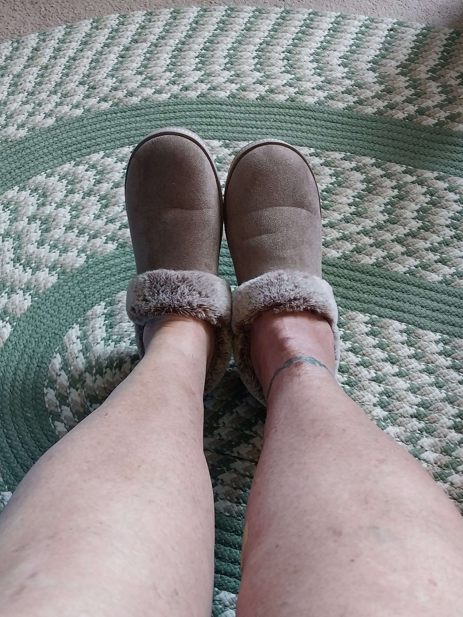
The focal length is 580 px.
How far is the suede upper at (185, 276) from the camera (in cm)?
63.3
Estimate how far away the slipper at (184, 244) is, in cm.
63.3
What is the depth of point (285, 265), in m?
0.566
